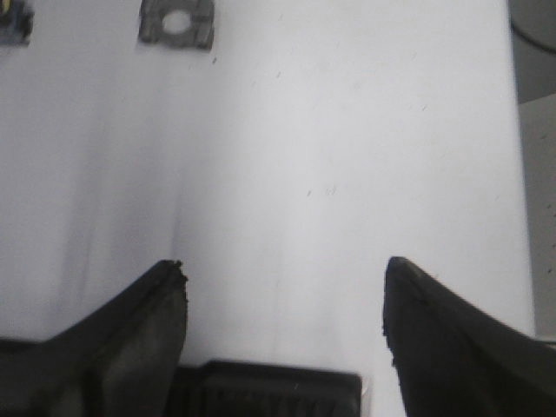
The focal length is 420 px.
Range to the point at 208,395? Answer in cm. 23 cm
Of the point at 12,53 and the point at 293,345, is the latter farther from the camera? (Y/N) N
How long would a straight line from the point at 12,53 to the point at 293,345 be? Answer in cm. 29 cm
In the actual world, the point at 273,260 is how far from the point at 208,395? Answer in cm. 9 cm
